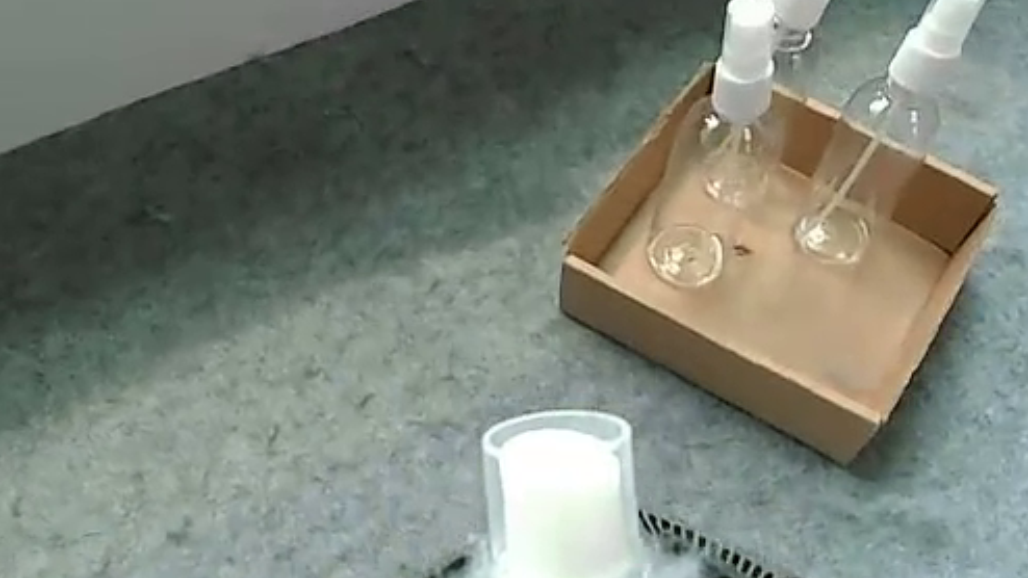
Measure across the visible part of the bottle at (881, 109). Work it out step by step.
True size ≈ 3.9 cm
Edges: (851, 94), (933, 135)
Size in pixels = sqrt((933 - 851)^2 + (135 - 94)^2) = 92 px
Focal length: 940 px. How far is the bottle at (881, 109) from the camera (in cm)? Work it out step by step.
Distance from the camera = focal length * true size / size in pixels = 940 * 3.9 / 92 = 39.8 cm
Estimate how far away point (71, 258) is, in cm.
44.1
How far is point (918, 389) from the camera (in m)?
0.444
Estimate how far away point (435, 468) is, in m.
0.406
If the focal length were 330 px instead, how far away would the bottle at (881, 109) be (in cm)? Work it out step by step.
Distance from the camera = focal length * true size / size in pixels = 330 * 3.9 / 92 = 14.0 cm
